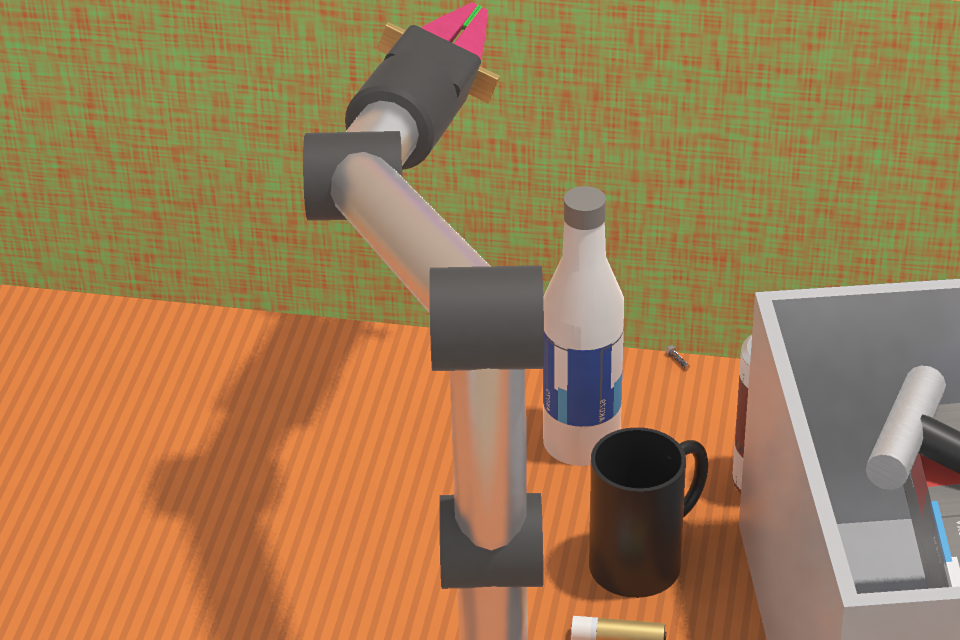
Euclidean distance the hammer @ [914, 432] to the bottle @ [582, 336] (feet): 1.0
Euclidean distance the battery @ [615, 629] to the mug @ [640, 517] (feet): 0.3
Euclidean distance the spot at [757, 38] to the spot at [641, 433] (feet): 1.8
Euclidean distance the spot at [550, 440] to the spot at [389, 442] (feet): 0.4
